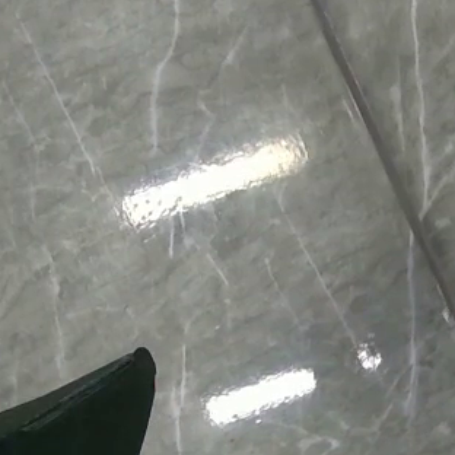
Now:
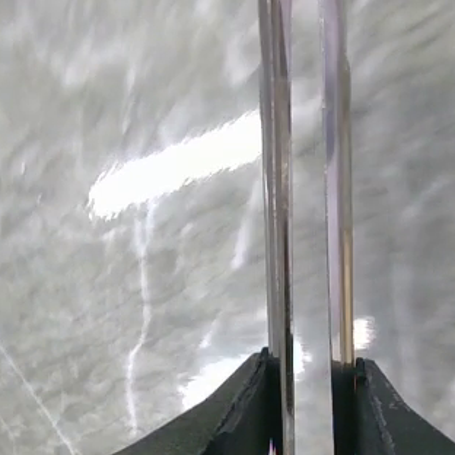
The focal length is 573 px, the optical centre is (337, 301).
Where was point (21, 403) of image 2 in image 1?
[49, 114]
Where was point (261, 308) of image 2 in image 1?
[284, 26]
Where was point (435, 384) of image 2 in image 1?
[445, 116]
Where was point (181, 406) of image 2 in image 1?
[203, 127]
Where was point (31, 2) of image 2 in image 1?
out of view
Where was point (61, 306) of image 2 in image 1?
[98, 15]
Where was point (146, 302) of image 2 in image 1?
[177, 15]
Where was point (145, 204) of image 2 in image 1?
out of view
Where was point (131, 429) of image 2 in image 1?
[152, 147]
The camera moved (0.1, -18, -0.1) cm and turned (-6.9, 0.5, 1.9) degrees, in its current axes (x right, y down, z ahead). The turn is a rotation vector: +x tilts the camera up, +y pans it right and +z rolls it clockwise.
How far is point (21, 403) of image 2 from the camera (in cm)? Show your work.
Same point in image 1: (49, 114)
Lens distortion: small
Corrected for the turn = (49, 114) rotated by (6.9, -0.5, -1.9) degrees = (21, 44)
Shift in y = 44 - 403 = -359 px
Pixels from centre = 44 - 301 = -257 px
Depth = (focal length · move down - pixels from centre · move ahead) / shift = (573 · (-18) - (-257) · (-0.1)) / (-359) = (-10314 - 25.7) / (-359) = -10339.7 / (-359) = 28.8 cm
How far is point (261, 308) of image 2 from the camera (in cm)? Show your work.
Same point in image 1: (284, 26)
Lens distortion: small
Corrected for the turn = (284, 26) rotated by (6.9, -0.5, -1.9) degrees = (264, -63)
Shift in y = -63 - 308 = -371 px
Pixels from centre = -63 - 301 = -364 px
Depth = (focal length · move down - pixels from centre · move ahead) / shift = (573 · (-18) - (-364) · (-0.1)) / (-371) = (-10314 - 36.4) / (-371) = -10350.4 / (-371) = 27.9 cm
